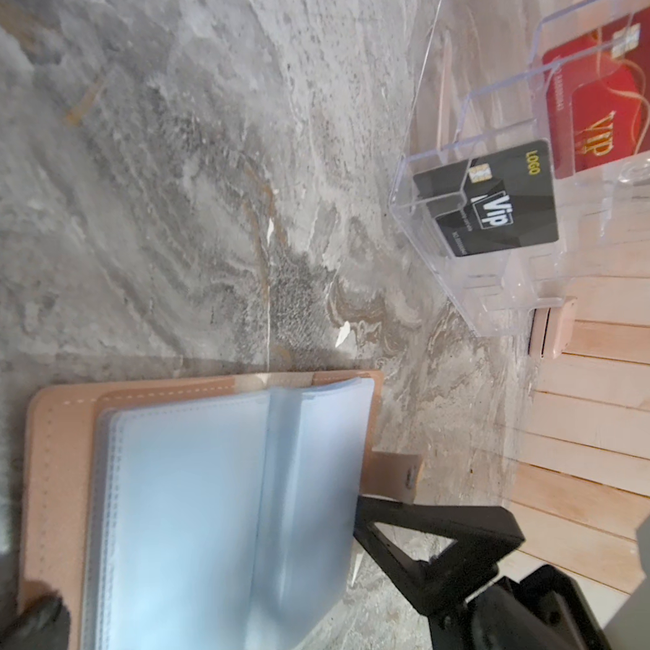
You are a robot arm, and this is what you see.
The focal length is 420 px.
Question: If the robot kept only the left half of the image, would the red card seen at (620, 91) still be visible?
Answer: no

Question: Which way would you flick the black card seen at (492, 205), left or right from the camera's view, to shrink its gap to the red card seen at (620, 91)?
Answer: right

